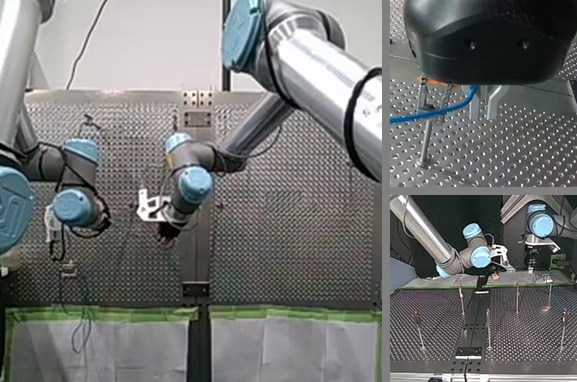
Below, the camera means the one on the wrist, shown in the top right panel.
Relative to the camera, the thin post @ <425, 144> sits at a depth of 30.4 centimetres.
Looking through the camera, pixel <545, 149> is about 41.8 centimetres away.
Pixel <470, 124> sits 40.9 centimetres from the camera.
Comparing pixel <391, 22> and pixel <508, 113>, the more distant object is pixel <391, 22>.
